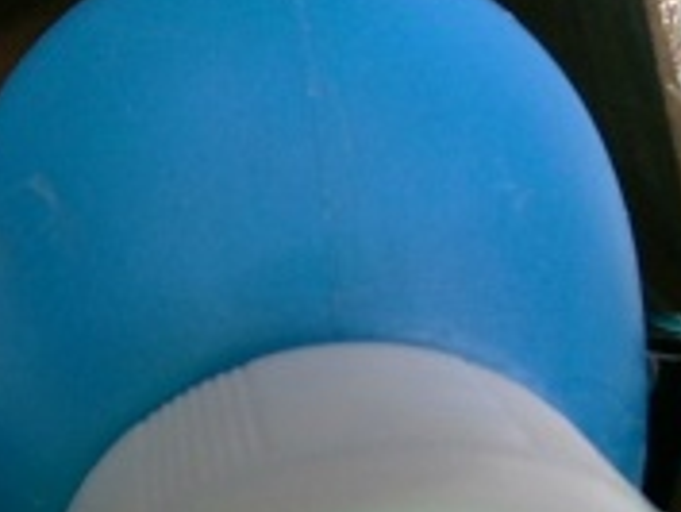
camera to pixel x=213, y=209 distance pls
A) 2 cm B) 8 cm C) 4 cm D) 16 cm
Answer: B
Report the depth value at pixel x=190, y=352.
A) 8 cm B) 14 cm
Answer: A
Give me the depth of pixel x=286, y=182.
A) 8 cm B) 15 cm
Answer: A
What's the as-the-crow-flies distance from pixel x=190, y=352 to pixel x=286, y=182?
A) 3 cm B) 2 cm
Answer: B
